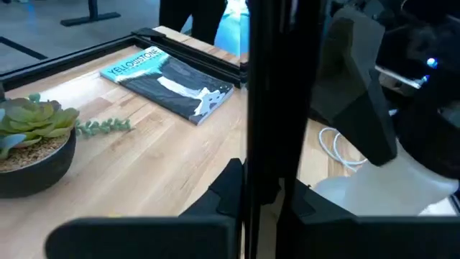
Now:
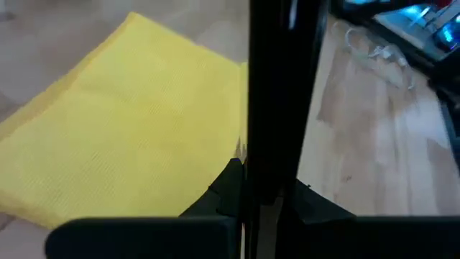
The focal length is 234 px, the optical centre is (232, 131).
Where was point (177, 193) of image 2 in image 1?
out of view
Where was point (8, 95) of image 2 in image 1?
out of view
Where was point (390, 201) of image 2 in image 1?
out of view
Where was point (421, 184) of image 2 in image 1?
out of view
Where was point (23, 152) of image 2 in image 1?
out of view
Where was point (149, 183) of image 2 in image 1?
out of view
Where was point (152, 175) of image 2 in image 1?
out of view
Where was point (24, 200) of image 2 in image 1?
out of view
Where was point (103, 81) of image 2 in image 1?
out of view
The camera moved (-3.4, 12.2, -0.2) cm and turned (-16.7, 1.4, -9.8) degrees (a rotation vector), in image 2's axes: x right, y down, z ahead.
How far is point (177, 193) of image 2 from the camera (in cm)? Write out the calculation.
In image 1: out of view, so can't triangulate
Estimated depth ≈ 18.6 cm
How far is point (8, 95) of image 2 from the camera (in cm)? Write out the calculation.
In image 1: out of view, so can't triangulate
Estimated depth ≈ 17.7 cm
